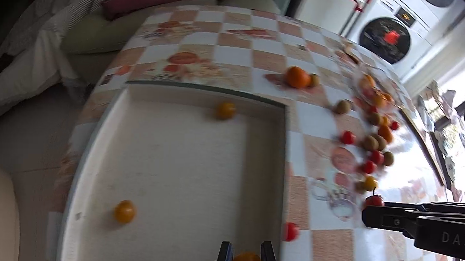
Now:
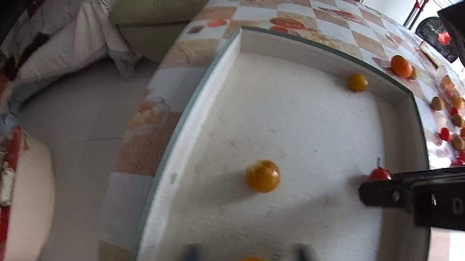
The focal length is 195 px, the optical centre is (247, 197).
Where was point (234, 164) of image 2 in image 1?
[113, 202]
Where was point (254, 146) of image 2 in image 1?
[125, 188]
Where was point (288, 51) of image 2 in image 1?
[164, 95]
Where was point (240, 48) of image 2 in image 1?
[130, 99]
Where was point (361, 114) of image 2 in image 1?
[224, 141]
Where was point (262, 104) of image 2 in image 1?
[135, 152]
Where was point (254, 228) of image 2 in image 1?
[125, 248]
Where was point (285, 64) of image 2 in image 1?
[162, 107]
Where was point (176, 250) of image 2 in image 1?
out of view
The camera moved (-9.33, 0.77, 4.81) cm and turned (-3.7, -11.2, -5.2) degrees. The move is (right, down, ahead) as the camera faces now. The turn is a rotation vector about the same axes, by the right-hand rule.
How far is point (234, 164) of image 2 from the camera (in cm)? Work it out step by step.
Match in image 1: (113, 202)
Lens distortion: too large to triangulate
Depth ≈ 14.3 cm
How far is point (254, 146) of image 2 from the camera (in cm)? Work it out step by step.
Match in image 1: (125, 188)
Lens distortion: too large to triangulate
Depth ≈ 14.6 cm
